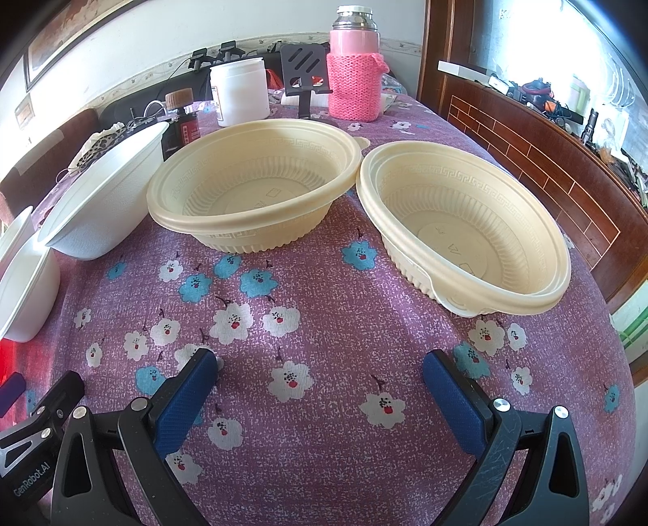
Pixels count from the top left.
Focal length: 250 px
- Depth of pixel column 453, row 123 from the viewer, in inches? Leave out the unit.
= 35.5
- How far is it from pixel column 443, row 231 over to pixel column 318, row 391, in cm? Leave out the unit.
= 13.9
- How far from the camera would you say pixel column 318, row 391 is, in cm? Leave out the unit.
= 10.4
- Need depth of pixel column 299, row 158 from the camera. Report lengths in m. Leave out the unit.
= 0.199
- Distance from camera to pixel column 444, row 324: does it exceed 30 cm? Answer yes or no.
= No.
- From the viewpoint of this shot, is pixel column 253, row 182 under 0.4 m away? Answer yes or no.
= Yes.
